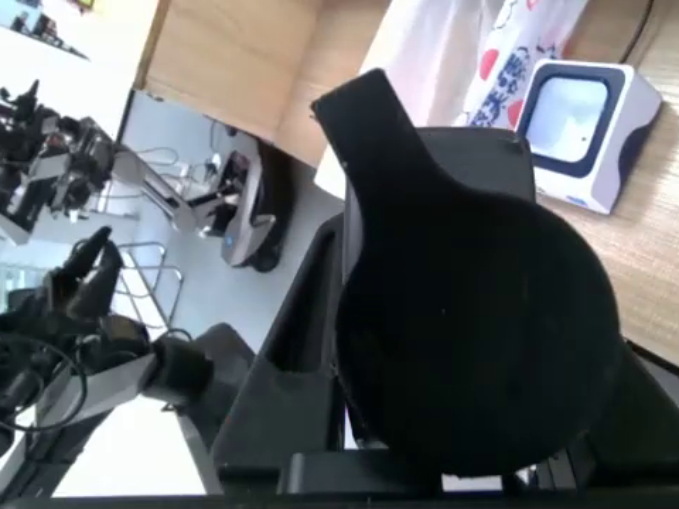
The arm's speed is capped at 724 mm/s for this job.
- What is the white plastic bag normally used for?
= Carrying or holding items
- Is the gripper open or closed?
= Closed
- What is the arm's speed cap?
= 724 mm/s
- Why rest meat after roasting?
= So it keeps its juices
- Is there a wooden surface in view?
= Yes, there is
- Find the distance between the spot seen at (x=575, y=120) and the camera. [centimetres] Digits only.
= 36.3
- Order the spot at pixel (x=457, y=65) and the spot at pixel (x=669, y=262) by distance to the camera: which is closest?
= spot at pixel (x=669, y=262)
